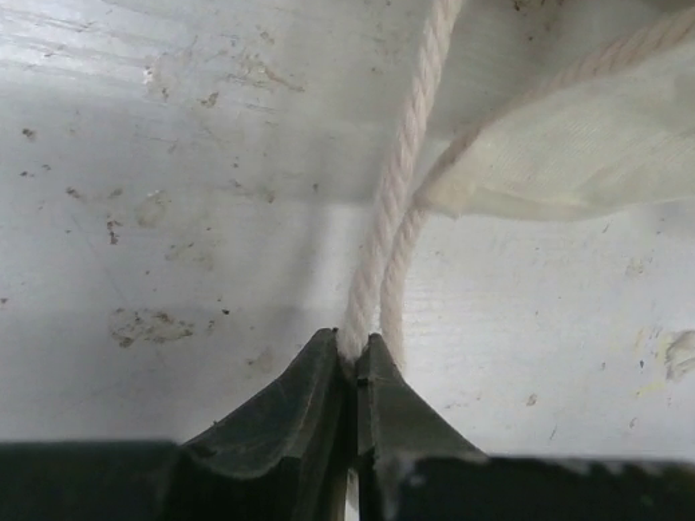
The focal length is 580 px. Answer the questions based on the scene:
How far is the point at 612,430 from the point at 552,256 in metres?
0.11

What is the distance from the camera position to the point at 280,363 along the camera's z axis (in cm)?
18.1

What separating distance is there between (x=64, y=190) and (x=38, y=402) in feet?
0.18

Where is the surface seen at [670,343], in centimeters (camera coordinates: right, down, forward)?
(16.0, 4.1, 27.7)

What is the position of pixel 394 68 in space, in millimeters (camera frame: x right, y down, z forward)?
(14, -58, 177)

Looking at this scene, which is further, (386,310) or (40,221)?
(386,310)

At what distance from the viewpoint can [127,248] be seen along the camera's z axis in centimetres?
15.3

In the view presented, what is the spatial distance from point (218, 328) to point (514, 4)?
0.466ft

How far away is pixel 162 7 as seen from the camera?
0.475ft

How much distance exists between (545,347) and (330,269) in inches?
4.25

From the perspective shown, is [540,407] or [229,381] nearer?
[229,381]

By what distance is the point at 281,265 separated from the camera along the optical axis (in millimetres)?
174

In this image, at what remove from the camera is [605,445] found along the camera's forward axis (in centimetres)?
27.1

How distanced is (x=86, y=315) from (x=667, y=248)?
0.24 meters

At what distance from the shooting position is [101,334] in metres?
0.15

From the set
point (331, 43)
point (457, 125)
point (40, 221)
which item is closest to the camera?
point (40, 221)

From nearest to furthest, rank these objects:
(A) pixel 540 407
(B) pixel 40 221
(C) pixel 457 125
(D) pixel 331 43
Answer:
(B) pixel 40 221 → (D) pixel 331 43 → (C) pixel 457 125 → (A) pixel 540 407

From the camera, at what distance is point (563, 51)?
206mm

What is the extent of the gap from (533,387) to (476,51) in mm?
135

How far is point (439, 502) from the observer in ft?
0.10

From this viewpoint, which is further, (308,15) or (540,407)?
(540,407)

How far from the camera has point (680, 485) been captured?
1.20 inches

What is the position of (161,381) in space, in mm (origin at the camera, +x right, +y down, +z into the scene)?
(-52, 34, 164)
